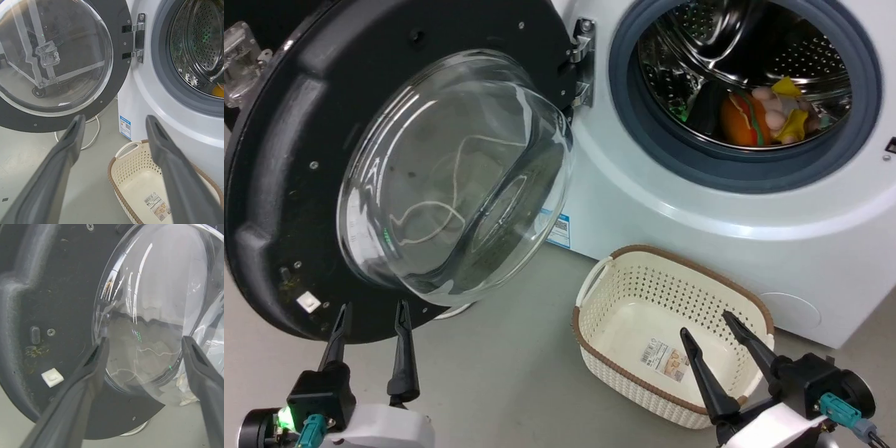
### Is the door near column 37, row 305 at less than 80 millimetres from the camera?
no

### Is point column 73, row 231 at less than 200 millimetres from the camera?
yes

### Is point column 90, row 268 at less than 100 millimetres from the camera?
no

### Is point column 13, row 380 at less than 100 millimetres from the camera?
no

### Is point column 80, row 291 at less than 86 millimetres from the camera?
no

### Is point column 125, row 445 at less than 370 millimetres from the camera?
no

